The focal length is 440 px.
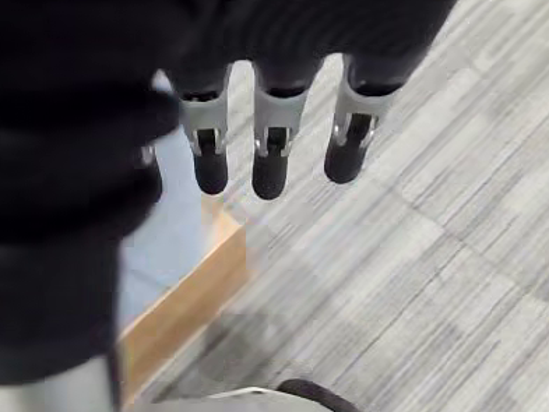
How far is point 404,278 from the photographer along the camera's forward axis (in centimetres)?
61.0

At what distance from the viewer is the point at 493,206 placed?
0.640 meters

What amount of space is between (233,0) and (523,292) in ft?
2.064

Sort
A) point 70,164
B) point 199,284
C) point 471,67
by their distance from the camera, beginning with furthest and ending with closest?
point 471,67 > point 199,284 > point 70,164

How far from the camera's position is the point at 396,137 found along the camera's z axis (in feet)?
2.240

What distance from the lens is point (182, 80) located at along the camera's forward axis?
115 millimetres

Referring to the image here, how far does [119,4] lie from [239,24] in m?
0.030

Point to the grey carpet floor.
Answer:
(502, 260)

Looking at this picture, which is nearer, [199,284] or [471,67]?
[199,284]

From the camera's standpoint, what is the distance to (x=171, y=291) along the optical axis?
1.409ft

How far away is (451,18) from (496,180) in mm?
262

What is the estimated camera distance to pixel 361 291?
0.606 meters

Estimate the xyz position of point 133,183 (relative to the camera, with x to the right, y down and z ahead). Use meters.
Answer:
(-0.020, -0.003, 0.063)

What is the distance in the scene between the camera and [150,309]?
0.422 metres

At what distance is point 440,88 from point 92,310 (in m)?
0.716

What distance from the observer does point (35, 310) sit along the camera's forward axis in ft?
0.180

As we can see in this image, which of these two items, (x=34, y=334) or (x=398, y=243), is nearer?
(x=34, y=334)

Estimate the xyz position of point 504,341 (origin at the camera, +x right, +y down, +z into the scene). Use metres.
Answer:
(0.279, 0.169, 0.577)
